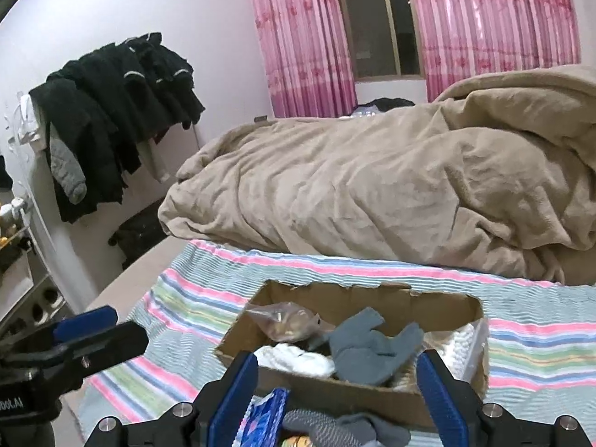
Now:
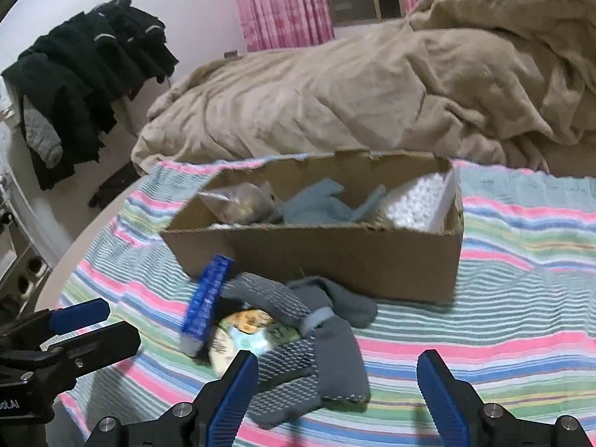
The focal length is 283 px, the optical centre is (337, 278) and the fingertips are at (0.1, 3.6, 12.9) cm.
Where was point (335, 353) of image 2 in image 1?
out of view
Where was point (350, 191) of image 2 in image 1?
[389, 322]
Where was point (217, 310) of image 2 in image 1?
[280, 437]
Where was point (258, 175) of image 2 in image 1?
[303, 293]
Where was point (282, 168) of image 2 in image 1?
[327, 290]
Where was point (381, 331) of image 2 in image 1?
out of view
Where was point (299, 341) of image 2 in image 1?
out of view
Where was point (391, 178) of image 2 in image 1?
[427, 318]
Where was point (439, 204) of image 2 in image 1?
[469, 356]
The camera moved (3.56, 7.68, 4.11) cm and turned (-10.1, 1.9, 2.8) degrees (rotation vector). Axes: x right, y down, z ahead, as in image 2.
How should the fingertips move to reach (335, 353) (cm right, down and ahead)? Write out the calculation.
In image 1: out of view, so can't triangulate
Estimated depth ~ 16.8 cm
Right of the camera = (x - centre x) * depth / focal length = (335 - 337) * 16.8 / 283 = -0.1 cm
Down from the camera = (y - centre y) * depth / focal length = (353 - 278) * 16.8 / 283 = 4.5 cm
From the fingertips = (right, down, depth) - fingertips = (-0.1, 4.5, 16.8) - (0.1, 3.6, 12.9) = (-0.2, 0.9, 3.9) cm
Between the fingers? no
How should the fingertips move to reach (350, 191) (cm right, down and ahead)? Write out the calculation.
In image 1: (389, 322)
Lens distortion: small
Corrected for the turn = (389, 322) rotated by (10.1, -1.9, -2.8) degrees = (380, 269)
Parallax in y = 269 - 191 = 78 px
Pixels from centre = 269 - 278 = -9 px
Depth = (focal length * move down - pixels from centre * move ahead) / parallax = (283 * 7.68 - (-9) * 4.11) / 78 = (2173.44 - (-36.99)) / 78 = 2210.43 / 78 = 28.3 cm
Right of the camera ~ 1.4 cm
Down from the camera ~ -9.0 cm
From the fingertips = (right, down, depth) - fingertips = (1.4, -9.0, 28.3) - (0.1, 3.6, 12.9) = (1.3, -12.6, 15.4) cm
Between the fingers? no
